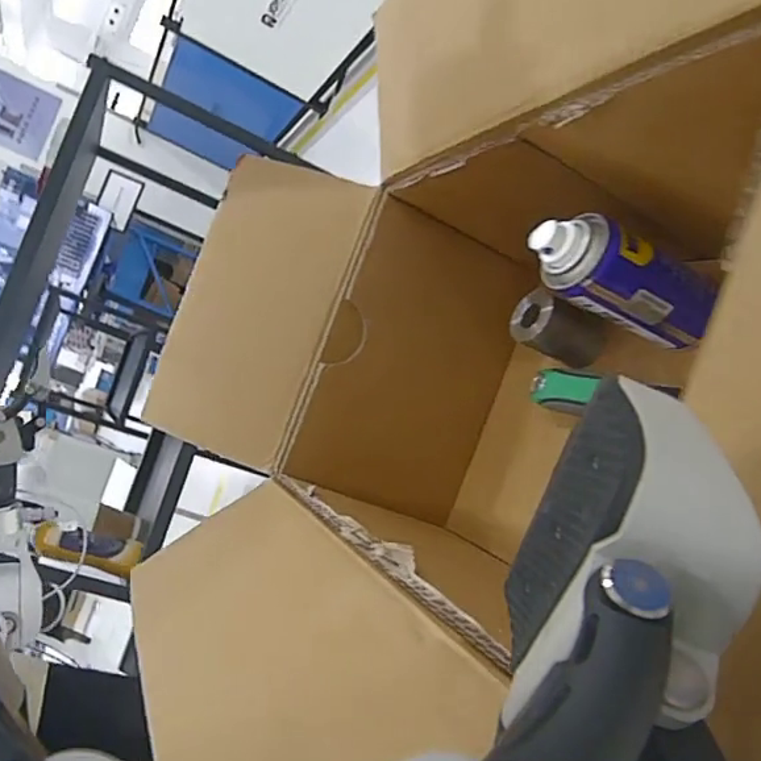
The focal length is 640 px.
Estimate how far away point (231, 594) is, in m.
0.34
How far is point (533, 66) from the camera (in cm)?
30.1
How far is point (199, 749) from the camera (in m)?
0.24
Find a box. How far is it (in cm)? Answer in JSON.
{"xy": [616, 37], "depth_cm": 25.5}
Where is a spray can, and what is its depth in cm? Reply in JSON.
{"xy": [593, 263], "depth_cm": 32.7}
